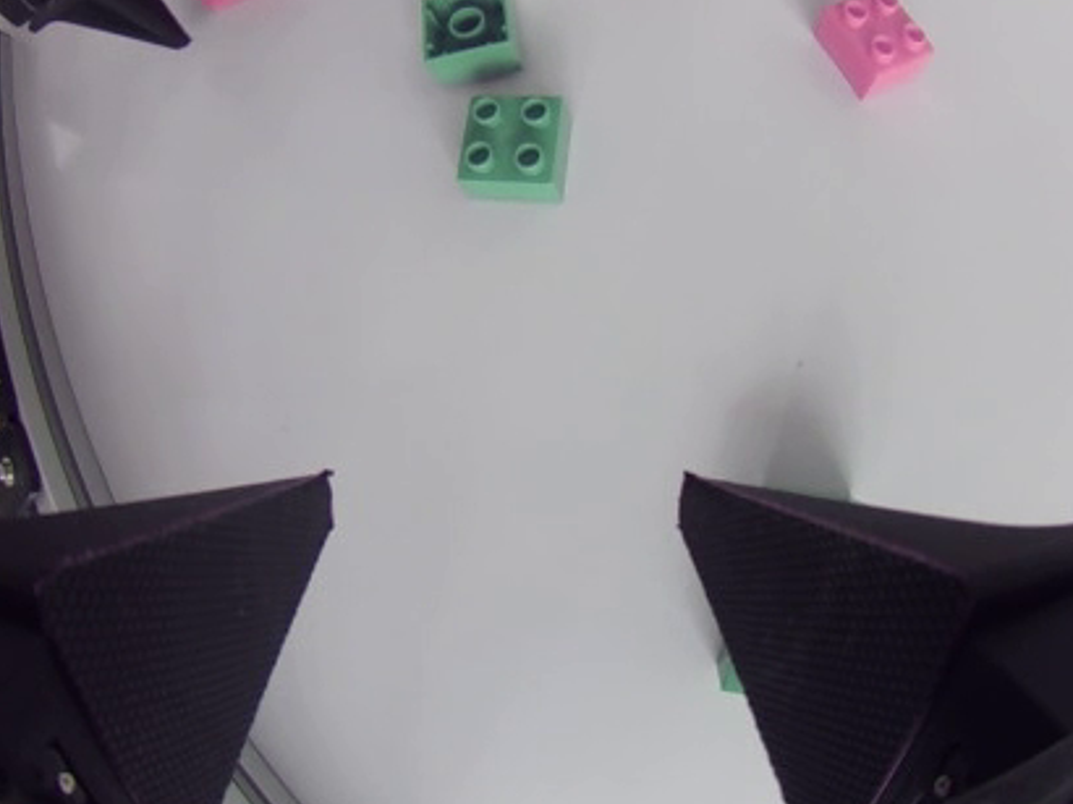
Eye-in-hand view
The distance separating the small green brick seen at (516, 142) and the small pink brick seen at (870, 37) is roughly 5 in.
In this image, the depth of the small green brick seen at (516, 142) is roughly 7 in.
